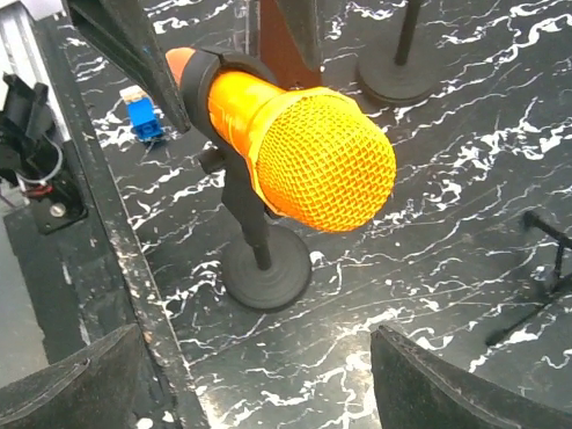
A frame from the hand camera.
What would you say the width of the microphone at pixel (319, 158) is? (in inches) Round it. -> 2 inches.
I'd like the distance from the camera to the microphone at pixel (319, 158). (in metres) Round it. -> 0.14 metres.
